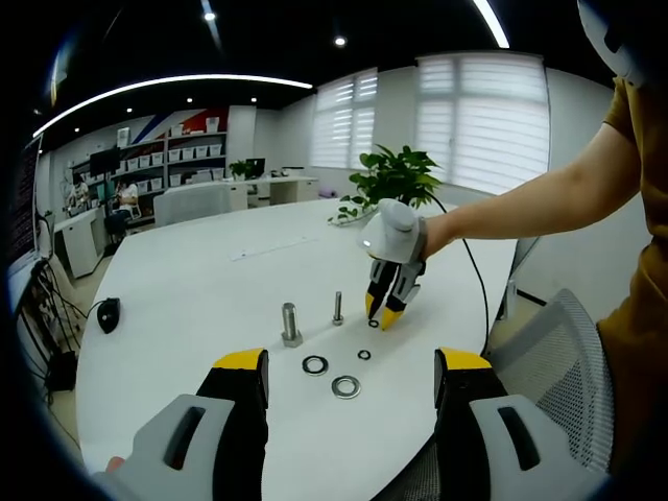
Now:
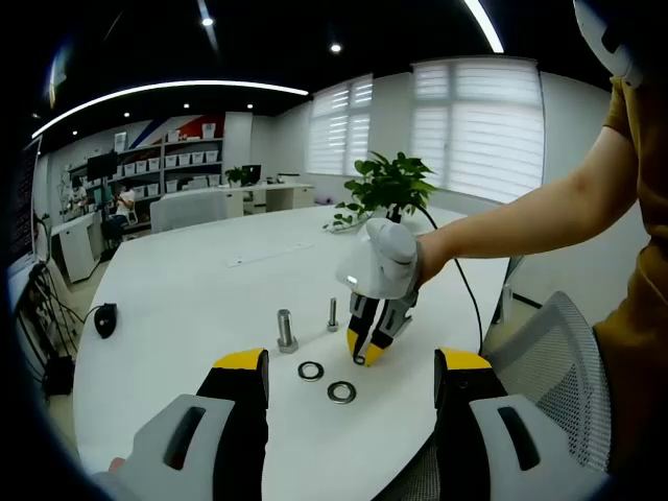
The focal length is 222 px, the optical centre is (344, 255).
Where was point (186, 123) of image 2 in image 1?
[189, 117]
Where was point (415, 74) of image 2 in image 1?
[421, 68]
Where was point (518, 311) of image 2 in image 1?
[522, 308]
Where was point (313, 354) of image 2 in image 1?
[318, 348]
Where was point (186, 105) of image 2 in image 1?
[189, 100]
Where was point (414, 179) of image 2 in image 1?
[420, 172]
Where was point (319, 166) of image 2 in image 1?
[324, 159]
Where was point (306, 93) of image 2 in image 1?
[310, 86]
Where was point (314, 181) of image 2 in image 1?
[319, 174]
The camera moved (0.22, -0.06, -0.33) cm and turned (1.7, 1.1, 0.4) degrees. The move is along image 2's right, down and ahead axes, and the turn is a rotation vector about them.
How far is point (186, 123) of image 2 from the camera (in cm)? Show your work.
In image 1: (189, 117)
Lens distortion: too large to triangulate
Estimated depth ≈ 305.0 cm
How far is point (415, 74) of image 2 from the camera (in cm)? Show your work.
In image 1: (421, 68)
Lens distortion: too large to triangulate
Estimated depth ≈ 201.4 cm
